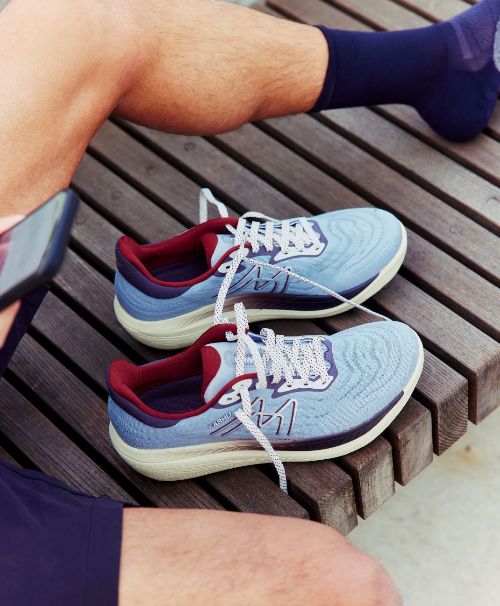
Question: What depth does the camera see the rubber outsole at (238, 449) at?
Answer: about 90.7 centimetres

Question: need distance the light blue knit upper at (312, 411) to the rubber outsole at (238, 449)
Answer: about 7.6 centimetres

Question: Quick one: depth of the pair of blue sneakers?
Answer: about 89.0 centimetres

